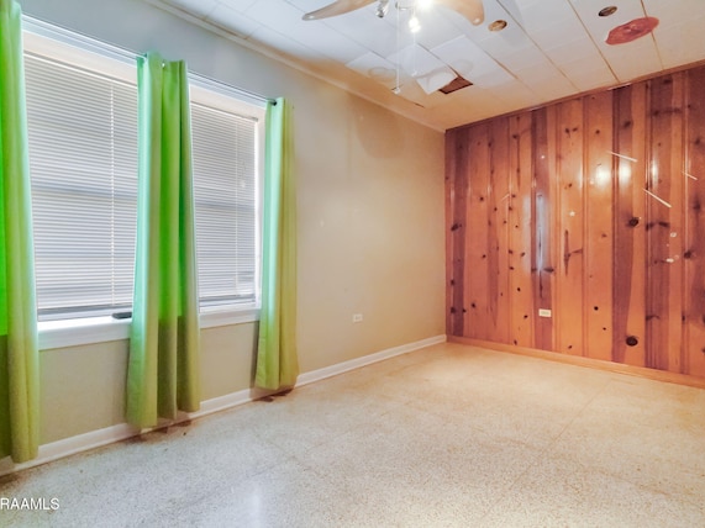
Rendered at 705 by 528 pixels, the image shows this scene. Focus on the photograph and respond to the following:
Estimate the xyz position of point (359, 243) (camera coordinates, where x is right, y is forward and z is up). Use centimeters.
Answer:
(7, 358, 21)

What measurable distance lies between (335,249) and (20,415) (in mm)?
2398

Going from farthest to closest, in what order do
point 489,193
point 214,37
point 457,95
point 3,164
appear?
point 489,193 > point 457,95 > point 214,37 > point 3,164

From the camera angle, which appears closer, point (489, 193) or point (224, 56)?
point (224, 56)

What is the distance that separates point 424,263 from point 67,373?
358 centimetres

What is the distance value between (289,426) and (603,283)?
3334 mm

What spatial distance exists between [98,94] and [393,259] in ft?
9.66

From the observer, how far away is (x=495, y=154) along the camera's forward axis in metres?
4.26

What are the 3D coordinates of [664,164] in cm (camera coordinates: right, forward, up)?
(286, 324, 91)

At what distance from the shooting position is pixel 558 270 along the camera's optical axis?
3836 mm

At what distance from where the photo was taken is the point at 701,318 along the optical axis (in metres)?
3.08

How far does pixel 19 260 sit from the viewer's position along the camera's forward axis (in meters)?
1.69

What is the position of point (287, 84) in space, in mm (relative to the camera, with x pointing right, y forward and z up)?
(-561, 2946, 1536)

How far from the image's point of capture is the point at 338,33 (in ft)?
8.36

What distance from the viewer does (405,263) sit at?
163 inches

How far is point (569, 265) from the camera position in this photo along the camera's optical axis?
3.76 metres

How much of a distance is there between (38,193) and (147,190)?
0.55 metres

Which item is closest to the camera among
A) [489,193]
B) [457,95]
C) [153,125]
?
[153,125]

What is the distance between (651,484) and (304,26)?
3.42 metres

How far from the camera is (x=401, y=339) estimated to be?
13.4 feet

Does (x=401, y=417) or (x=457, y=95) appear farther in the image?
(x=457, y=95)

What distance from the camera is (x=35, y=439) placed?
1.74m
